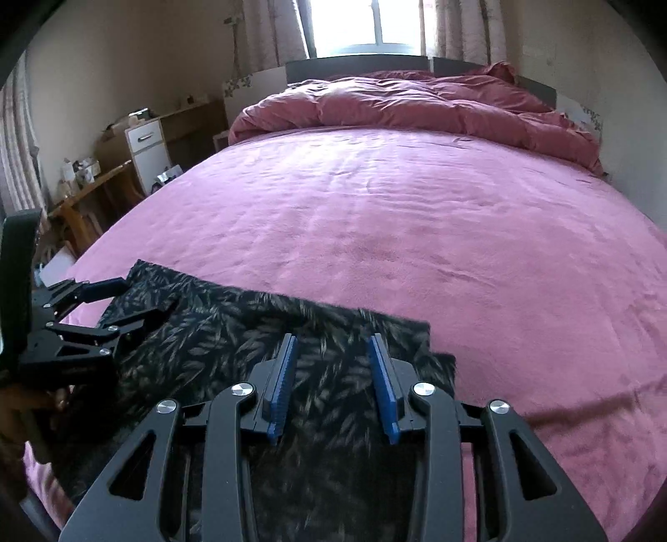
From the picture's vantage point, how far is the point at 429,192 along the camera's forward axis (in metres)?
0.344

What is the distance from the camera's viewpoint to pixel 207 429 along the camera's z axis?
55 millimetres

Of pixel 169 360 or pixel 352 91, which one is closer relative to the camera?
pixel 169 360

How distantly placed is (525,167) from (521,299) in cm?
53.8

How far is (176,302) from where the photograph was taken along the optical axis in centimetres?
16.7

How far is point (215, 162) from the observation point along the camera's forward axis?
0.631 meters

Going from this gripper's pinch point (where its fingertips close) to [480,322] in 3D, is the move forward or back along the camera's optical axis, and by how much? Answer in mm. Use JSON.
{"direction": "forward", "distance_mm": 43}

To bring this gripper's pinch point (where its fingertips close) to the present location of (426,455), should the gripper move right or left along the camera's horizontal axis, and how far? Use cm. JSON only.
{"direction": "right", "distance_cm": 2.2}

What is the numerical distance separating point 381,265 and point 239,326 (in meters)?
0.136

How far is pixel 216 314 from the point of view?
0.151 m

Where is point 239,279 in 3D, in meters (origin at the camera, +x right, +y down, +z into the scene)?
(-0.087, -0.001, 0.229)

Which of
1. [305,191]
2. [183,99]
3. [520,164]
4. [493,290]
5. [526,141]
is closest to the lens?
[493,290]

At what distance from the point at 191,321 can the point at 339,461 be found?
0.124 meters

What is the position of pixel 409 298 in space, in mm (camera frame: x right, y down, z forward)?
(60, 14, 197)

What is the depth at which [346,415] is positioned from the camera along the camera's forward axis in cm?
10.7

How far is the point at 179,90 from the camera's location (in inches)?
56.81

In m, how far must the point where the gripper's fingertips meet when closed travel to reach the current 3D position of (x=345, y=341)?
0.007

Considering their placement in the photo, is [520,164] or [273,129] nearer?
[520,164]

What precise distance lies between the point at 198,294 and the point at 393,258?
171 mm

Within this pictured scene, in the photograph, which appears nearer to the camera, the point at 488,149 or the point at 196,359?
the point at 196,359

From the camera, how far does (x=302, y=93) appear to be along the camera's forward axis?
830mm

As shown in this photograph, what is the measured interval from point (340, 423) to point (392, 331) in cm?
5.5

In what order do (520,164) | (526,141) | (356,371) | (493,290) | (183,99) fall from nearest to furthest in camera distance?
(356,371) < (493,290) < (520,164) < (526,141) < (183,99)

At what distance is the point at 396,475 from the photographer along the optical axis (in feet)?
0.289

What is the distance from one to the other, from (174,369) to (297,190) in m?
0.316

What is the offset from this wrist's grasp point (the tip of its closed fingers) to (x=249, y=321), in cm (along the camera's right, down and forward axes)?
(-5.1, -1.2, 1.7)

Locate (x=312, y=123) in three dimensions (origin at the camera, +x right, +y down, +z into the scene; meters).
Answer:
(-0.080, -0.594, 0.847)
